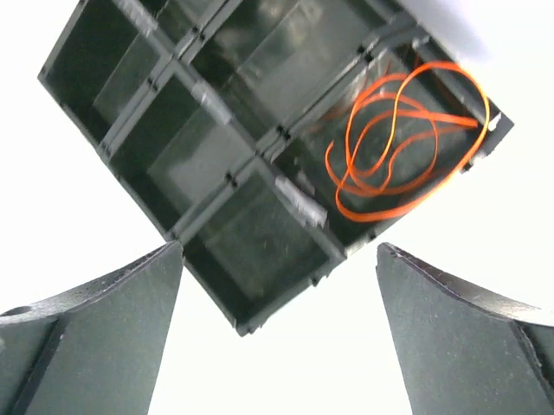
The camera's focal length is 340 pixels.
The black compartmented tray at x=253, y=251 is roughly 11.5 centimetres across.
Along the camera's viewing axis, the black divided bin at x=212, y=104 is 30.3 centimetres out.
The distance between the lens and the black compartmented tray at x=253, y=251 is 39.5 centimetres.
